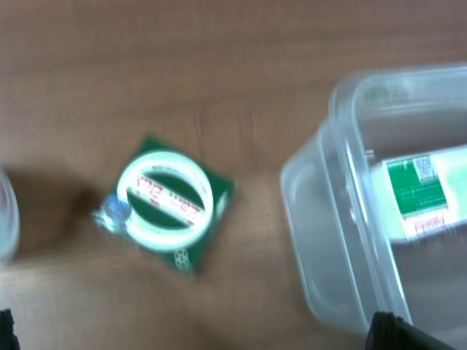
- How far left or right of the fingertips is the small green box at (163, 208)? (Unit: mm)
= left: 16
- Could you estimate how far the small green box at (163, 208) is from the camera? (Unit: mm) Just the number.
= 212
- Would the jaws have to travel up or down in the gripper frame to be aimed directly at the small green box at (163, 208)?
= down
